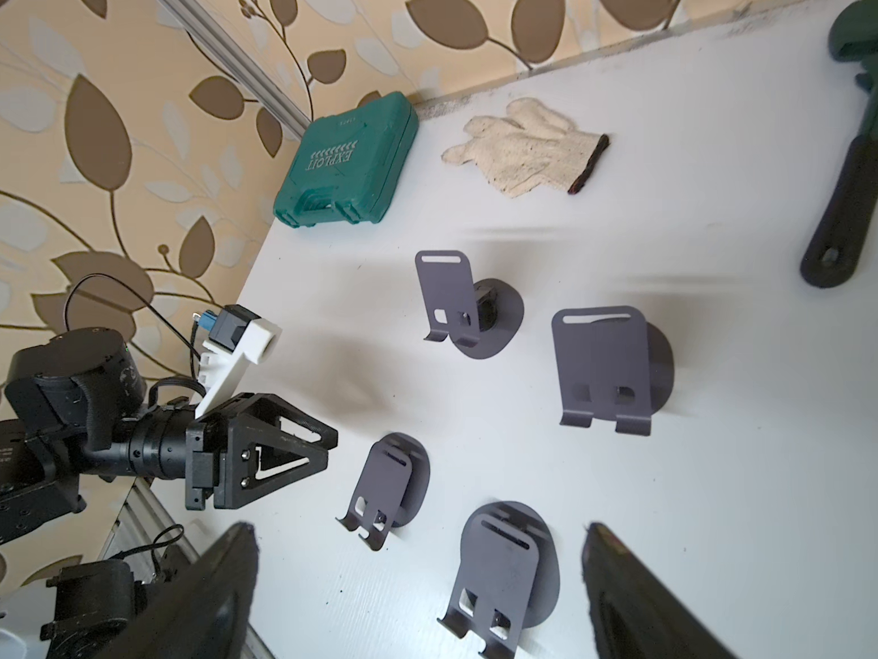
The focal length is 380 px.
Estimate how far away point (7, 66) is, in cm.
52.3
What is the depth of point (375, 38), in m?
0.58
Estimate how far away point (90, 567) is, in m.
0.43
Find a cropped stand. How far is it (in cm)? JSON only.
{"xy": [474, 313], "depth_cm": 34.2}
